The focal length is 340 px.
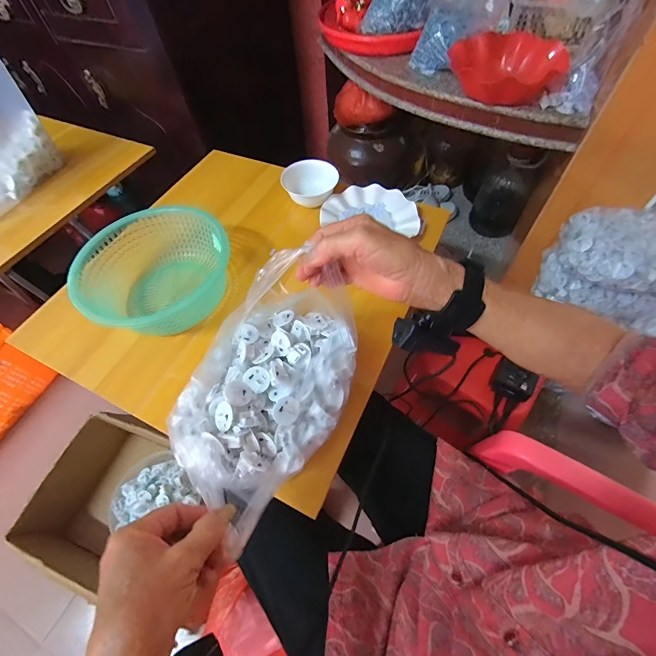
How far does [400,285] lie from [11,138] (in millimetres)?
963

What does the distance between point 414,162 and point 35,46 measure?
4.281 ft

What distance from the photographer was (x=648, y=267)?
2.003ft

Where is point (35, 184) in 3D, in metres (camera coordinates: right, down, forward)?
(-0.693, -0.341, 0.797)

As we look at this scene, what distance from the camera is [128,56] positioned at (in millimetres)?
809

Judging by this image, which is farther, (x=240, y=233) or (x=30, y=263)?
(x=30, y=263)

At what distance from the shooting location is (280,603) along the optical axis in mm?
415

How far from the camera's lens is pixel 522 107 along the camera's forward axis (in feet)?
2.248

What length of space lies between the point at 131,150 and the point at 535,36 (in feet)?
3.272

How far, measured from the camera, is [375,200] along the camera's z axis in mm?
690

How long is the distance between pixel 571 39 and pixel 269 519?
1.095 metres

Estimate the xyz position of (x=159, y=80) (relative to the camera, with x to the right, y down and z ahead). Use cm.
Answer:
(-41.1, -60.4, 82.1)

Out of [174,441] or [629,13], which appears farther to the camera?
[629,13]

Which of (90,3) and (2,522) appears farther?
(2,522)

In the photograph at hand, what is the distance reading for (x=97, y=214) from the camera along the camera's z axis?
3.957ft

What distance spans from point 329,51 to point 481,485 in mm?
1206

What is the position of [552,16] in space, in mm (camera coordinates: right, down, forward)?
(489, -678, 732)

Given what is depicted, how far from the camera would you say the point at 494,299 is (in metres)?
0.315

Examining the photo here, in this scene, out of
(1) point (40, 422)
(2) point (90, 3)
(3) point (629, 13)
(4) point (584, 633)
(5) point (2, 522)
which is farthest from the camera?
(1) point (40, 422)

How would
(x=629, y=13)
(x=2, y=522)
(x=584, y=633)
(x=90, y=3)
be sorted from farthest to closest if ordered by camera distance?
(x=2, y=522) → (x=90, y=3) → (x=629, y=13) → (x=584, y=633)

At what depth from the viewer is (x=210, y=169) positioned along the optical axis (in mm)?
802

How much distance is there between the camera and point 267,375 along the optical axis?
16.49 inches

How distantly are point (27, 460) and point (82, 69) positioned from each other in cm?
112.2
